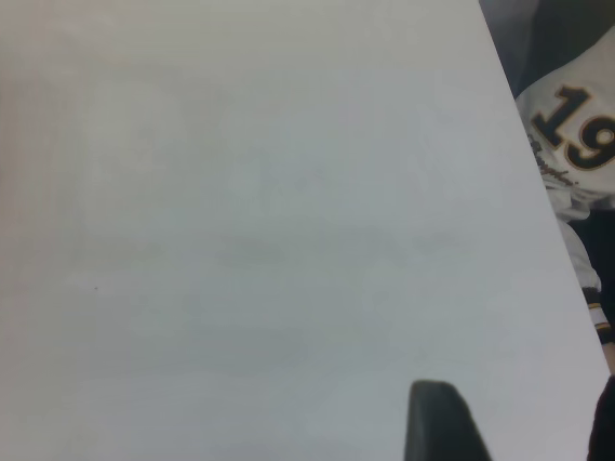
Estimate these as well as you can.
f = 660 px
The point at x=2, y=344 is 0.00m above the table.
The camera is 0.42m above the table.
